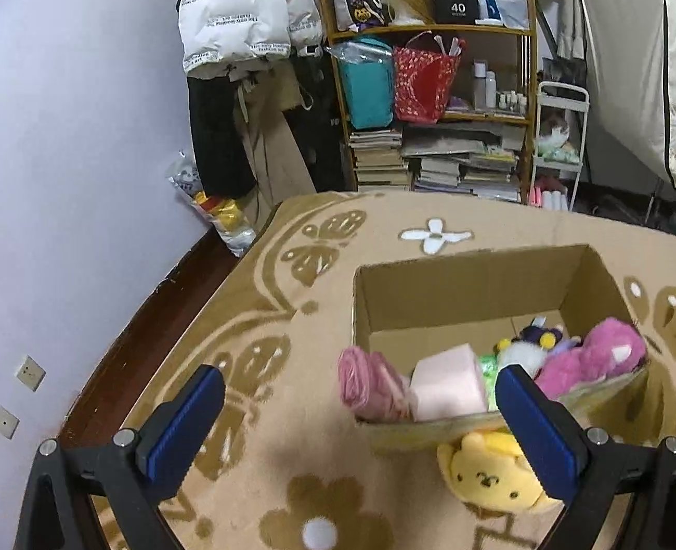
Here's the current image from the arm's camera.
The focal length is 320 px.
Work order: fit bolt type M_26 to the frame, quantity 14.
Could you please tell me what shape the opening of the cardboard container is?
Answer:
Roughly rectangular
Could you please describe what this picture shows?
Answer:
Two gripper arms reach over a tan, flower-patterned blanket holding an open box of soft toys, with hanging clothes and a cluttered shelf behind.
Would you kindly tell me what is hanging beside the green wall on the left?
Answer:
The wall on the left is not green but a pale bluish white, and clothes are hanging beside it.
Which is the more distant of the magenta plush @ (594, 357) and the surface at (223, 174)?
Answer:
surface at (223, 174)
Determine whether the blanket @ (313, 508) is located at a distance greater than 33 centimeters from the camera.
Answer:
nope
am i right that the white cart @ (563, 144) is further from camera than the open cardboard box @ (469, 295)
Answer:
yep
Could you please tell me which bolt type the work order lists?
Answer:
M_26
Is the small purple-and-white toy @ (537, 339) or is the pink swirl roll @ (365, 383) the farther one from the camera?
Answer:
small purple-and-white toy
